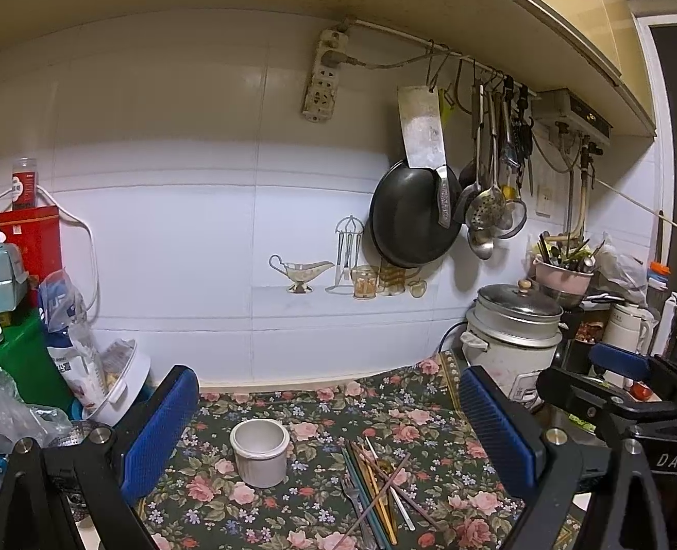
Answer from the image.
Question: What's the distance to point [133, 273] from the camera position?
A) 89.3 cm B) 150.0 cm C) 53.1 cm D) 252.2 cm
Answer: C)

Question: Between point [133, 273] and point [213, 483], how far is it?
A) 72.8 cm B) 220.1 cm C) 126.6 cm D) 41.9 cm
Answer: D)

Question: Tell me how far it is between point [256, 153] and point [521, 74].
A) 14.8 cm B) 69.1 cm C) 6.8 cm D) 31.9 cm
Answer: B)

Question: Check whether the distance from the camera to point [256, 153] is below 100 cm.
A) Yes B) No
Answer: A)

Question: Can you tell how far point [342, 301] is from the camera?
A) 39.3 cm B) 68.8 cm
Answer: B)

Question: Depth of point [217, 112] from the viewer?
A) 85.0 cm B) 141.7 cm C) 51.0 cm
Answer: C)

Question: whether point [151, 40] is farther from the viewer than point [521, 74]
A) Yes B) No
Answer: B)

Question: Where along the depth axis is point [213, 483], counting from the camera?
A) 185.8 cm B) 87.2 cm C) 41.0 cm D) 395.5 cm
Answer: C)

